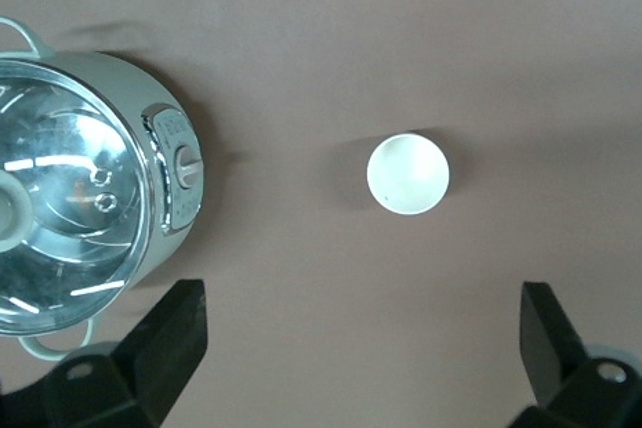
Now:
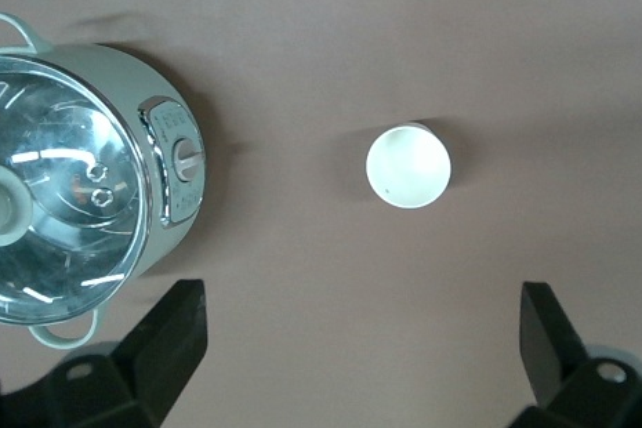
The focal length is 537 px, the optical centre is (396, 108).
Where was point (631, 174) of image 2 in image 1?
[618, 183]
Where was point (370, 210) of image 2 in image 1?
[369, 217]
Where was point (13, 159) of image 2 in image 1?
[5, 167]
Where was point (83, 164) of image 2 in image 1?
[85, 170]
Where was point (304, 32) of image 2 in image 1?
[304, 43]
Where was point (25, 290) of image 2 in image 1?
[15, 301]
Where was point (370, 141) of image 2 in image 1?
[370, 149]
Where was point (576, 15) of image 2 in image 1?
[566, 30]
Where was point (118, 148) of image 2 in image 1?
[113, 156]
